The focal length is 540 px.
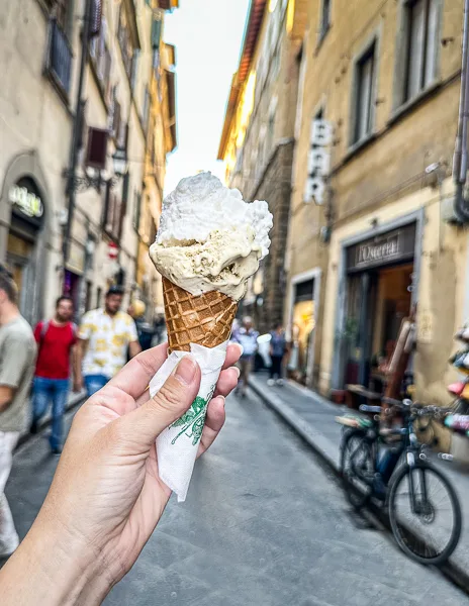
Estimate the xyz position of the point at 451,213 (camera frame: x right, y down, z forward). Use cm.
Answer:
(305, -126, 767)

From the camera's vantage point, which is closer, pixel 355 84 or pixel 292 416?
pixel 292 416

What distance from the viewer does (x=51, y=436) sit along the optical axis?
6.23 m

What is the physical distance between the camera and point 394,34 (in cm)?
1024

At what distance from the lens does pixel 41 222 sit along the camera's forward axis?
10484 mm

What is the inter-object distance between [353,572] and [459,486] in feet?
8.86

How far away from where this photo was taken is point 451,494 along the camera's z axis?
4223mm

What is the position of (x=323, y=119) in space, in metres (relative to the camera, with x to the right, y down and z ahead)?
(2.52, -5.16, 15.31)

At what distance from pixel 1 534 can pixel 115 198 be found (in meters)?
16.7

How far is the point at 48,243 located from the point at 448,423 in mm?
8111

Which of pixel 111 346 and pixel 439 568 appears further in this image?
pixel 111 346

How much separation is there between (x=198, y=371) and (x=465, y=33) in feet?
24.8

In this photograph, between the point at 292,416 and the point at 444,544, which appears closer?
the point at 444,544

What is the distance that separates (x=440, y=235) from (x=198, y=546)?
19.4 ft

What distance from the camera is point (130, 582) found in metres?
3.46

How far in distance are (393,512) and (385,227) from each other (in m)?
6.57

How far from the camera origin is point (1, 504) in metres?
3.41

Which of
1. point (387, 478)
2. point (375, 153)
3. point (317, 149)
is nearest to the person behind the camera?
point (387, 478)

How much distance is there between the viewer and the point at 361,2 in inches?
484

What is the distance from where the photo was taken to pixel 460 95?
7586 millimetres

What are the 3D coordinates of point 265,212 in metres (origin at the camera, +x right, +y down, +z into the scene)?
(0.12, -0.35, 2.09)

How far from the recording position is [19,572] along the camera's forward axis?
1.40m

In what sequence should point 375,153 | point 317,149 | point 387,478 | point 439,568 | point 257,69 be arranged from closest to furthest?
point 439,568
point 387,478
point 375,153
point 317,149
point 257,69
